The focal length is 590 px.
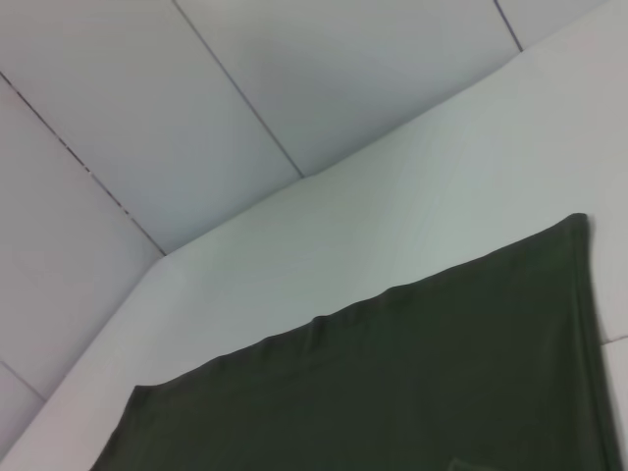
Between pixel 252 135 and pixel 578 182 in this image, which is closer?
pixel 578 182

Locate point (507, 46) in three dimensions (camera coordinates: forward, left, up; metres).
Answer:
(0.811, -0.254, 0.259)

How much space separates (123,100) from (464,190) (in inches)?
26.88

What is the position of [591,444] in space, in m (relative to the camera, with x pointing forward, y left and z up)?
(0.289, -0.131, -0.100)

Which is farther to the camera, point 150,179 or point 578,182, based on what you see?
point 150,179

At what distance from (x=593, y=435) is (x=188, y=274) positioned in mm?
794

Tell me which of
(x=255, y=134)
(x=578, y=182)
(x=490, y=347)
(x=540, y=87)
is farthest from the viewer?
(x=255, y=134)

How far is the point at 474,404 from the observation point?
1.175 feet

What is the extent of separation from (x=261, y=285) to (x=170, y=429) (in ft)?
0.715

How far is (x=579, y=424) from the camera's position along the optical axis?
30.3 cm

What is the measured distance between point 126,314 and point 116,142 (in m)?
0.315

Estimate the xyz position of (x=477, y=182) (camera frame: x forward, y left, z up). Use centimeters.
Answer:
(59.7, -15.8, 5.6)

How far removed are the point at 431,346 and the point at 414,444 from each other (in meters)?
0.084

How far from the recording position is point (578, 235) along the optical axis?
1.394 feet

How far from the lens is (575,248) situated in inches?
16.41

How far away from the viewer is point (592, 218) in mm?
433

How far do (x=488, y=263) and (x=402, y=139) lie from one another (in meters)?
0.417

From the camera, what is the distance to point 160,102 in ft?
3.338

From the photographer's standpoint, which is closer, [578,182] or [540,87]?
[578,182]

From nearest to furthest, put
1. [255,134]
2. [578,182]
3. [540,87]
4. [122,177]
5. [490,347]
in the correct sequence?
[490,347]
[578,182]
[540,87]
[255,134]
[122,177]

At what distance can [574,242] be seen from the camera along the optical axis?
0.422m

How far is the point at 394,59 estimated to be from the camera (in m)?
0.861

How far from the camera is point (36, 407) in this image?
3.079 ft
